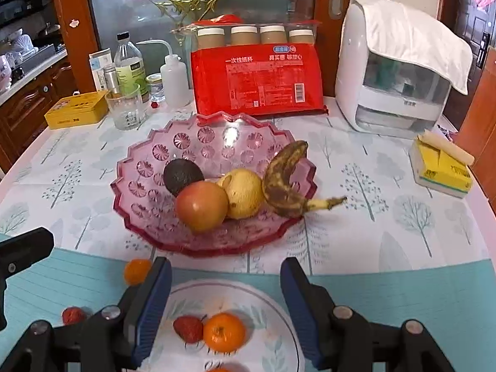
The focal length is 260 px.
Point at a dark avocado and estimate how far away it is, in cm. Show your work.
Location: (181, 172)
Opposite edges: (164, 183), (196, 164)
Apparent span = √((196 - 164)² + (183 - 164)²) = 37 px
Actual span ≈ 5.3 cm
Distance = focal length × actual span / apparent span = 260 × 5.3 / 37 = 37.2 cm
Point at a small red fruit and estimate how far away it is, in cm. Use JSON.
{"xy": [188, 328], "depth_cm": 23.7}
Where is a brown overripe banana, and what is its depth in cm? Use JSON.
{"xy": [281, 197], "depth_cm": 27.5}
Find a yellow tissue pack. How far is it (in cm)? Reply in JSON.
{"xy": [86, 108], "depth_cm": 54.7}
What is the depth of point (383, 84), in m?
0.404
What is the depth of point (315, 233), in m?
0.343
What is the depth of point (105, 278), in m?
0.305
